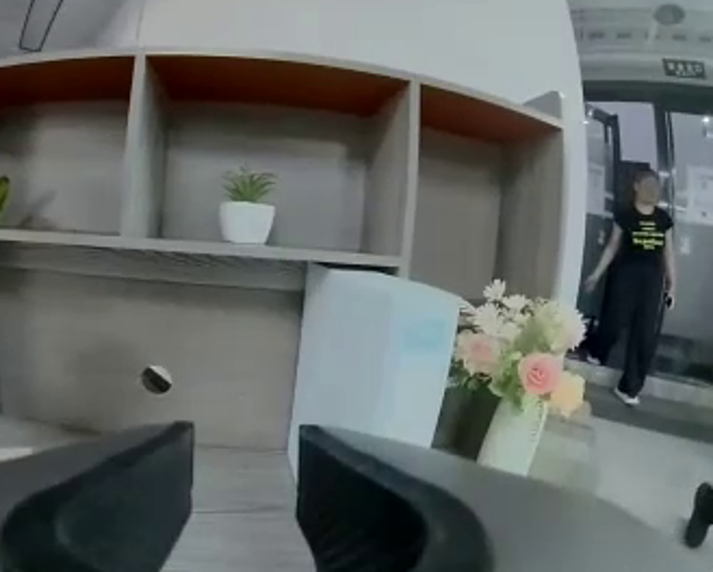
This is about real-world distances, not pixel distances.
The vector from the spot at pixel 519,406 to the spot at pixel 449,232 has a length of 283 mm.
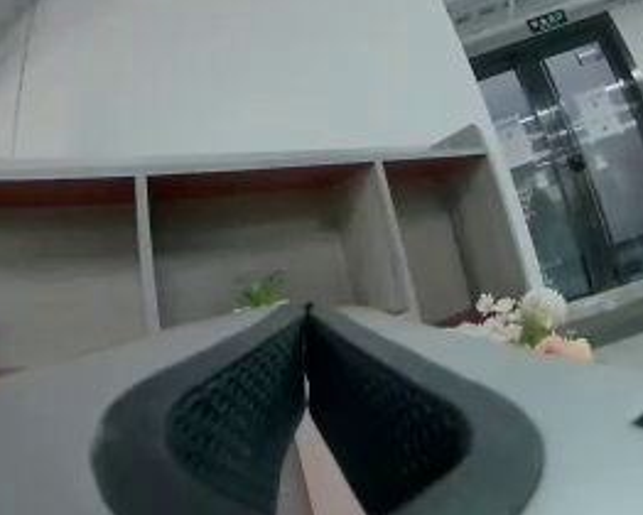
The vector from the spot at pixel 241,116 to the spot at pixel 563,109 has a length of 3179 mm.
